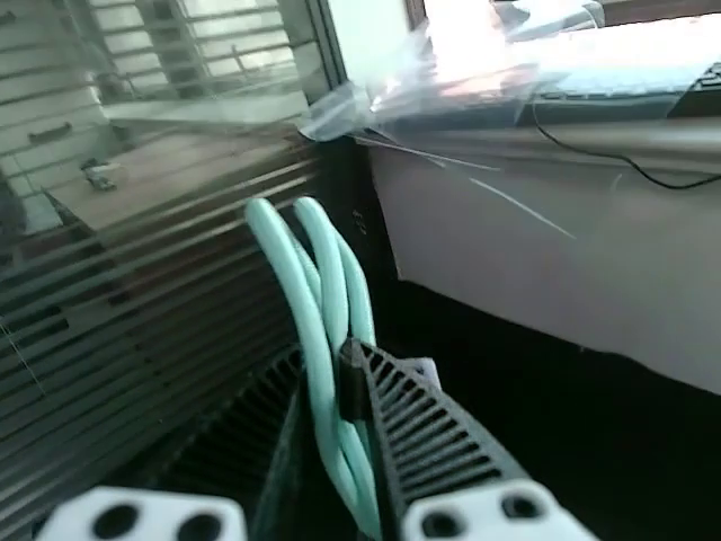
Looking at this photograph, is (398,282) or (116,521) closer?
(116,521)

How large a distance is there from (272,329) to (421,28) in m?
0.46

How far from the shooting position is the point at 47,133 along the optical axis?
508 mm

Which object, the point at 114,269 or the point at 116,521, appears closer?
the point at 116,521

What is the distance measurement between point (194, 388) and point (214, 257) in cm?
17.2

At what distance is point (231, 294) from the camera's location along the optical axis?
2.201ft

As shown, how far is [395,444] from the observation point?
9.3 centimetres

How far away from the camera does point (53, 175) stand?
0.52 metres

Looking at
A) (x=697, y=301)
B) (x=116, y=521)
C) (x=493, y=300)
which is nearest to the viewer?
(x=116, y=521)

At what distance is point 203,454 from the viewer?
0.299 feet

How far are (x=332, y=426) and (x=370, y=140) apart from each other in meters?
0.47

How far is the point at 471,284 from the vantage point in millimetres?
668

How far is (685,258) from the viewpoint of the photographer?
42.8 centimetres

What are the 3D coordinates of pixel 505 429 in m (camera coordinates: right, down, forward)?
(0.157, 0.177, 0.546)

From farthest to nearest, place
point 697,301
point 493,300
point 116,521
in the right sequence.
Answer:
point 493,300
point 697,301
point 116,521

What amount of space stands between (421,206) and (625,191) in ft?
0.88

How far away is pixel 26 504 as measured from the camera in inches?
22.62

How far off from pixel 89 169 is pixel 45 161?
0.134 ft

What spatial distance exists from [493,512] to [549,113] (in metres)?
0.43

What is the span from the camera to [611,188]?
0.44m

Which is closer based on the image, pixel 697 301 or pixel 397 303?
pixel 697 301

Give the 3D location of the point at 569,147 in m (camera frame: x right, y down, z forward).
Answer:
(0.180, -0.099, 0.435)

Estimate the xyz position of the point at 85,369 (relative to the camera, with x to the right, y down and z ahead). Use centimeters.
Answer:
(-31.0, 12.0, 58.4)
